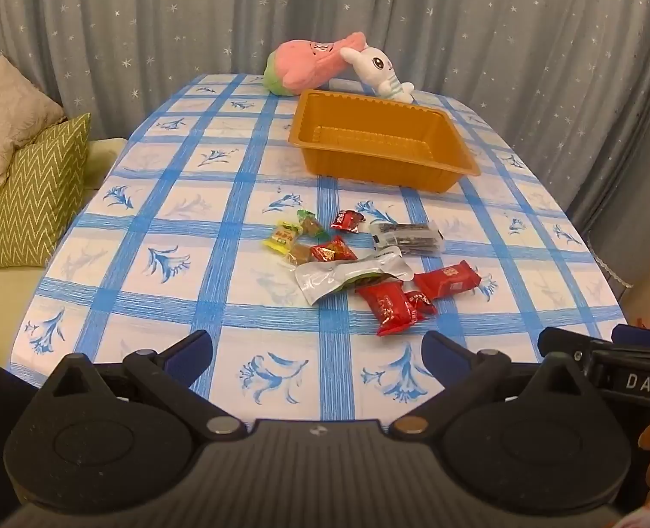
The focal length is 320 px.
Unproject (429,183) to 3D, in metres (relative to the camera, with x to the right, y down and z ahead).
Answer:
(0.154, -0.118, 0.444)

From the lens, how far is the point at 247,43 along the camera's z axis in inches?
29.44

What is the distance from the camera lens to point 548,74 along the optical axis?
80.7cm

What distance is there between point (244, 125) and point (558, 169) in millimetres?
1232

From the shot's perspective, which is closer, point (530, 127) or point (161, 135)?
point (161, 135)

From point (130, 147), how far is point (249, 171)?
241mm

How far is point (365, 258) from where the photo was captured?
328mm

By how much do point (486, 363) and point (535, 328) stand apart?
0.302 m

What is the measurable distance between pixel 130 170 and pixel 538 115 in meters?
1.320

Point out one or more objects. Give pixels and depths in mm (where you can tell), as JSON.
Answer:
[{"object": "tray", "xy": [377, 113], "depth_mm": 532}, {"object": "bench", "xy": [18, 305]}, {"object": "dark packet", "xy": [405, 239], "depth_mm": 350}, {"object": "silver pouch", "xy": [347, 278], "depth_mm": 302}]

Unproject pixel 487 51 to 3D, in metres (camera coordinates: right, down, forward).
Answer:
(0.525, -0.670, 0.757)

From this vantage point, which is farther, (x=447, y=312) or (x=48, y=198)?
(x=48, y=198)

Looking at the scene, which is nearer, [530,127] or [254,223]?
[254,223]

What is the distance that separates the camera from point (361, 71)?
591mm

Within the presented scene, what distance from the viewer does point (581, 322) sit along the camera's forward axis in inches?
12.59

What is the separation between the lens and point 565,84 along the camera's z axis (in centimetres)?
80.2

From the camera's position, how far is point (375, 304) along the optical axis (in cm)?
29.0

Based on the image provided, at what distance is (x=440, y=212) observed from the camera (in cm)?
43.1
